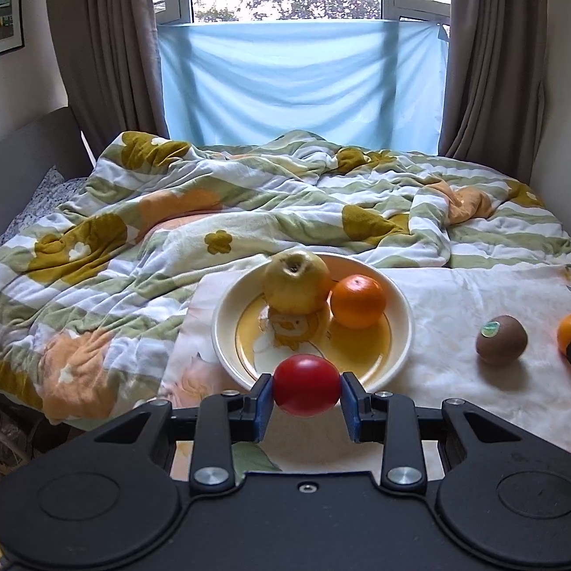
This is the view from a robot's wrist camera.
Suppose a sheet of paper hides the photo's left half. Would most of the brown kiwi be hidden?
no
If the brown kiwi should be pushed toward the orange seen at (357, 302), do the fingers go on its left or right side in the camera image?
right
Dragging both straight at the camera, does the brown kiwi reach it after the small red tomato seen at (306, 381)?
yes
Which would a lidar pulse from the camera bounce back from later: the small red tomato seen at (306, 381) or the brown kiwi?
the brown kiwi
